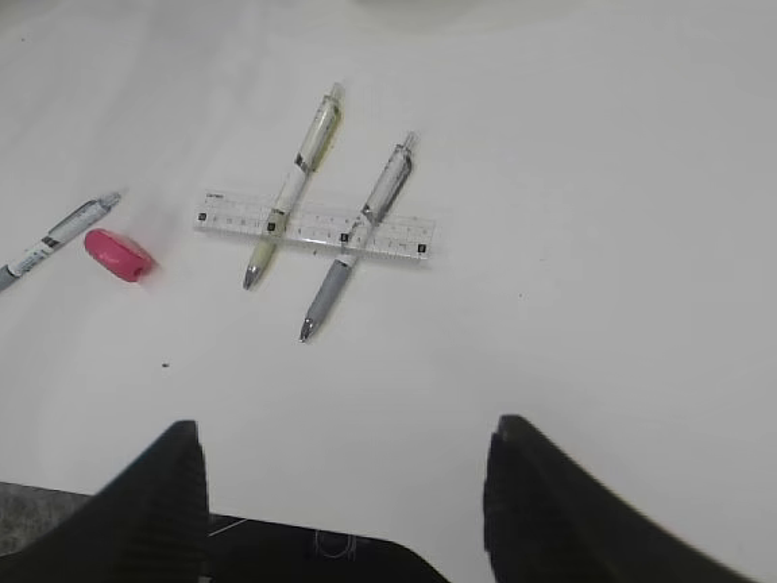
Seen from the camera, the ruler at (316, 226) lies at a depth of 42 centimeters.
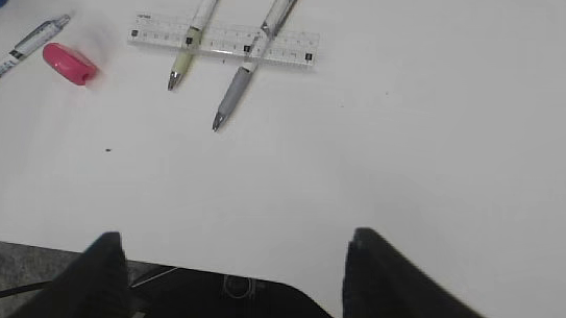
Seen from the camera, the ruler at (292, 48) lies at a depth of 40 centimeters.
